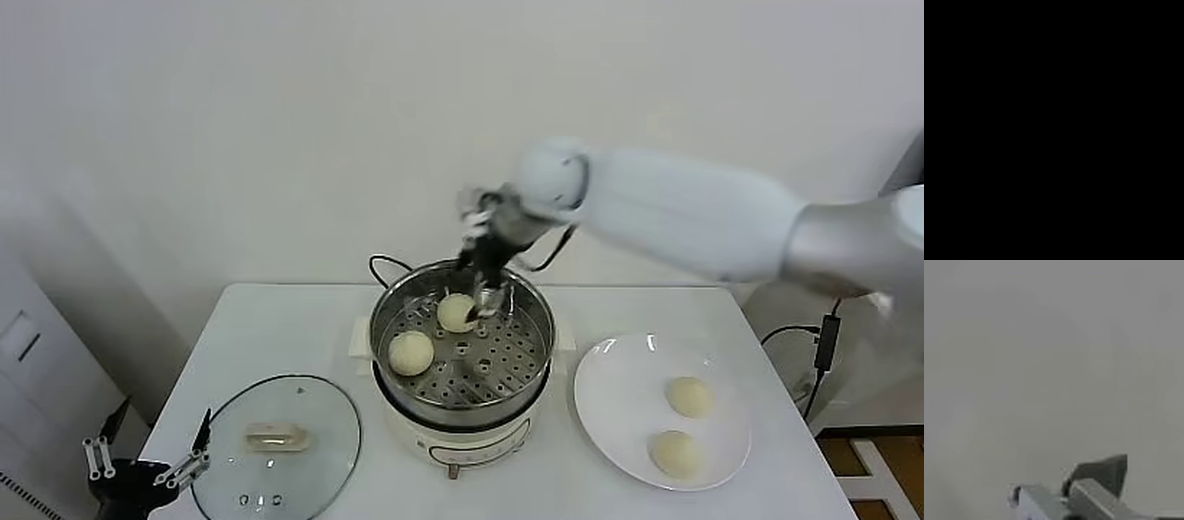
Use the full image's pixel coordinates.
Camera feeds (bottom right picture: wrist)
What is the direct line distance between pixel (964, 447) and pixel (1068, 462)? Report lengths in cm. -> about 12.2 cm
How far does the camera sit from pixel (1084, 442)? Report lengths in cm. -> about 67.6 cm
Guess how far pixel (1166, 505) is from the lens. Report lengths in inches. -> about 26.6 in
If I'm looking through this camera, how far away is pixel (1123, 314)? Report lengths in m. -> about 0.631 m
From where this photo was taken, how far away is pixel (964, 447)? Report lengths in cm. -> about 70.7 cm
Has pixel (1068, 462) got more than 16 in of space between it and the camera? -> yes
